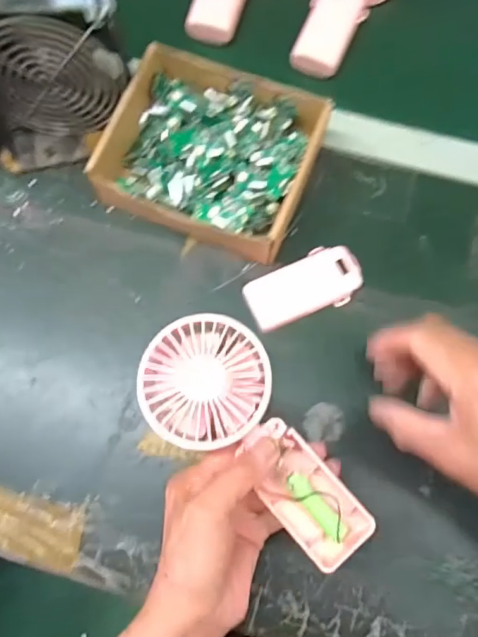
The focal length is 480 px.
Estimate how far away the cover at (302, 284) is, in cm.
41.1
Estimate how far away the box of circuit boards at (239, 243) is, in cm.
41.7
